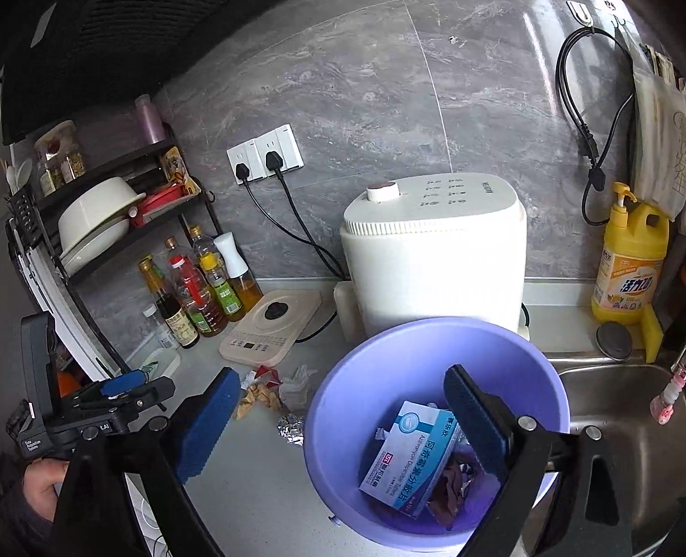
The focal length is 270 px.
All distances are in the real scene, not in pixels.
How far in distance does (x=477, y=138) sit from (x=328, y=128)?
248mm

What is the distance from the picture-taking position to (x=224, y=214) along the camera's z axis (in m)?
0.626

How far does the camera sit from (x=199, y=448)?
68 millimetres

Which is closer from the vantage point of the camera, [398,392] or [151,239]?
[398,392]

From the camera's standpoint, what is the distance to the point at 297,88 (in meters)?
0.391

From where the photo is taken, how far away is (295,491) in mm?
262

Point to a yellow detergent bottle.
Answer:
(628, 263)

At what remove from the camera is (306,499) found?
0.818ft

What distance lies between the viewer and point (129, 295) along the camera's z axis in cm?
54.7

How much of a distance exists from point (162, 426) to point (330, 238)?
505mm

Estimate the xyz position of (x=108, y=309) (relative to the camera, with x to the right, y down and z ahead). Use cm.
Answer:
(-58.9, 7.0, 48.7)

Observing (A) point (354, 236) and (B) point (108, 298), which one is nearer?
(A) point (354, 236)

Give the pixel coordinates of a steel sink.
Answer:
(627, 408)

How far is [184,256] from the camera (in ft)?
1.949

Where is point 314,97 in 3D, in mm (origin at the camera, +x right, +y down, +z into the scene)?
(-48, -314, 393)

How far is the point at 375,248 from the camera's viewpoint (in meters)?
0.243

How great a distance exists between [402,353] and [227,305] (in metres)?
0.516

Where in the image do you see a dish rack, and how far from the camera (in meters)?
[118,243], 0.387 meters

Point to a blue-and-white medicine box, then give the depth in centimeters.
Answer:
(411, 453), 20.5 centimeters

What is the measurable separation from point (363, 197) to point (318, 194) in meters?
0.197

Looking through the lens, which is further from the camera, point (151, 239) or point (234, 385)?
point (151, 239)
